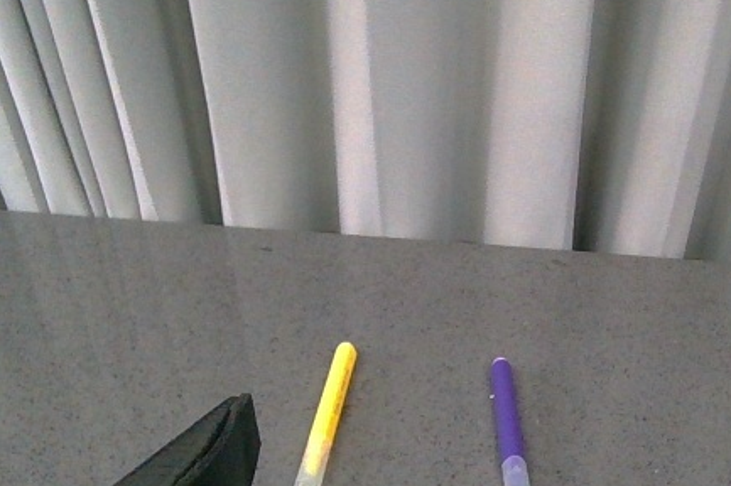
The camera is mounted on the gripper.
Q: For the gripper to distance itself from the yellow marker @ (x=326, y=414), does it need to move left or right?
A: right
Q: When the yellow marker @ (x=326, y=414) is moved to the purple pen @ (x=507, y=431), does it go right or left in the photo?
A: right
